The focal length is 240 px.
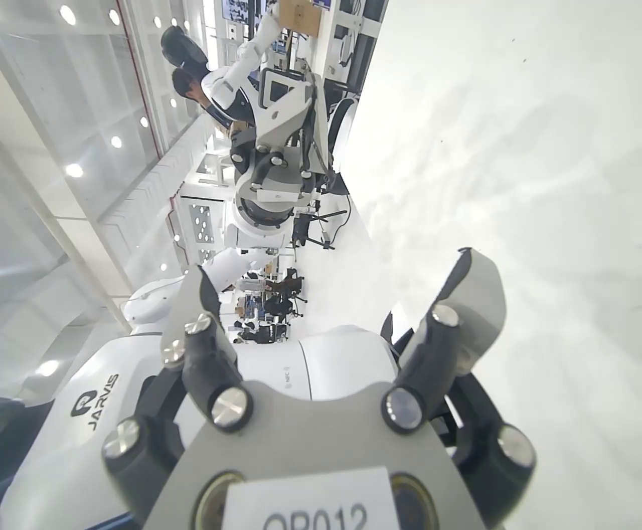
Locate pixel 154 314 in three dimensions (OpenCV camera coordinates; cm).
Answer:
(-37.6, 13.3, 48.7)

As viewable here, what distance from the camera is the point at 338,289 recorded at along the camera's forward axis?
2.671 meters

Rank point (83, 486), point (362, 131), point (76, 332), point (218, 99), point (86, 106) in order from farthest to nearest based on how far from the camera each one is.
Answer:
point (76, 332)
point (86, 106)
point (218, 99)
point (362, 131)
point (83, 486)

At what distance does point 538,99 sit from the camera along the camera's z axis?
176mm

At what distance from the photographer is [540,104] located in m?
0.175

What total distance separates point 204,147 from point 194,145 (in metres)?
0.280

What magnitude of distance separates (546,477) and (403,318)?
2.322 ft

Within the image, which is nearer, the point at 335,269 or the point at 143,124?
the point at 335,269

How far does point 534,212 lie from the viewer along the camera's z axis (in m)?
0.176

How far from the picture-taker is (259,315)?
173.63 inches

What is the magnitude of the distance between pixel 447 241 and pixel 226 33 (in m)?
6.311

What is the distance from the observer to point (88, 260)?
371.4cm

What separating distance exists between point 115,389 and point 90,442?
6.6cm

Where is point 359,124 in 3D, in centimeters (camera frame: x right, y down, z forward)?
(7.8, -29.1, 50.6)

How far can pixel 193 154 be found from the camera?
5.373m

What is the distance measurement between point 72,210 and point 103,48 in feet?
8.725

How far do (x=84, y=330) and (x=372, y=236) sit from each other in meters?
6.012

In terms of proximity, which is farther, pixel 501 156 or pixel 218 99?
pixel 218 99

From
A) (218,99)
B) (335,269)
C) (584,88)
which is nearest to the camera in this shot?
(584,88)

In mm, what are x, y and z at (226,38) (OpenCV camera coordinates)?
(-1969, -4273, 4414)

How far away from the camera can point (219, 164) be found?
5.277m

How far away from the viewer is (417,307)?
11.57 inches
